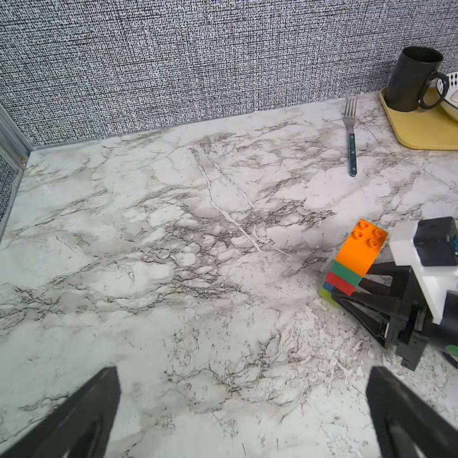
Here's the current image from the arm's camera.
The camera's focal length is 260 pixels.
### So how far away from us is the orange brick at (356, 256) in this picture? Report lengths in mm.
Roughly 255 millimetres.

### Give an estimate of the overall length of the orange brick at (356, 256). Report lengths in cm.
It comes to about 4.7 centimetres.

